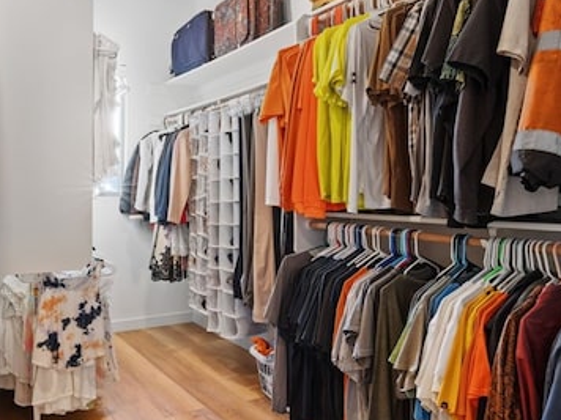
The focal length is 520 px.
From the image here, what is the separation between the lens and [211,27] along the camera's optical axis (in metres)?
3.53

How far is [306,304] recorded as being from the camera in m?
2.11

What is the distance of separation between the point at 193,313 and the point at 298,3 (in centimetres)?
248

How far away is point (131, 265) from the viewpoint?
392 cm

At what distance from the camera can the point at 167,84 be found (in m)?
3.90

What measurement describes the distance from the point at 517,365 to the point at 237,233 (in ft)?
5.52

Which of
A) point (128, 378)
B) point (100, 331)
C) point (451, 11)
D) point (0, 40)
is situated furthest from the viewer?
point (128, 378)

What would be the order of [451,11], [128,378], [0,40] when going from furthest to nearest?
[128,378] > [0,40] > [451,11]

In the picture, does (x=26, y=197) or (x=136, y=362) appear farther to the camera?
(x=136, y=362)

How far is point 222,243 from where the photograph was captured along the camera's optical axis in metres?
2.97

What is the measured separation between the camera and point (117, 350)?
11.3ft

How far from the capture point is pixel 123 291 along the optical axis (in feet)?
12.8

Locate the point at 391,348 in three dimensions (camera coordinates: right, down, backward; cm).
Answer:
(38, 48, -188)

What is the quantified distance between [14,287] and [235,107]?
1518 millimetres

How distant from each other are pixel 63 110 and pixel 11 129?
231mm

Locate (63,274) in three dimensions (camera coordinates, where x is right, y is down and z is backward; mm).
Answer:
(-1017, 303, -2327)

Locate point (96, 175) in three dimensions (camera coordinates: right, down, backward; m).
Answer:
(-1.23, -0.23, -3.33)

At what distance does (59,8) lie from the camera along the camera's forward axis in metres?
2.06

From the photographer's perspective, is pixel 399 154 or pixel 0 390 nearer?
pixel 399 154

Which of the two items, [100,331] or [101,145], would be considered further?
[101,145]

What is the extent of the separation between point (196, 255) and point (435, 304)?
184 cm

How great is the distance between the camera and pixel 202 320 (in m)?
4.05

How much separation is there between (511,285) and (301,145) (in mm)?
981
